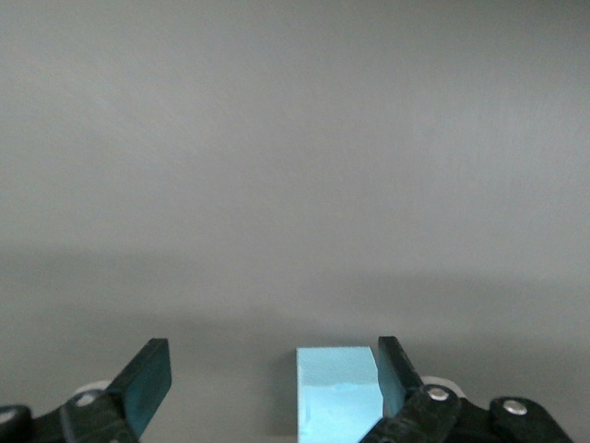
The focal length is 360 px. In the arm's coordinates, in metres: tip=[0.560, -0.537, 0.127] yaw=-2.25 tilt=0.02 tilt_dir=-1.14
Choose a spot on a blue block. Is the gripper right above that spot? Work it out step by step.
Blue block: pixel (337, 393)
Spot straight below the gripper: (283, 291)
Gap right in the image ≈ 0.037 m
Gap up in the image ≈ -0.062 m
Image right, in the arm's axes = (cos(yaw), sin(yaw)) = (cos(-2.25), sin(-2.25)) = (-0.628, -0.778)
Image up, in the arm's axes = (-sin(yaw), cos(yaw)) = (0.778, -0.628)
Move = gap right × image right + gap up × image up = 0.037 × (-0.628, -0.778) + (-0.062) × (0.778, -0.628) = (-0.071, 0.010) m
Goal = tip + move = (0.560, -0.537) + (-0.071, 0.010) = (0.489, -0.527) m
Distance to move = √((-0.071)² + 0.010²) = 0.072 m
Lined up (within 0.02 m)? 0.072 ≥ 0.02, so no
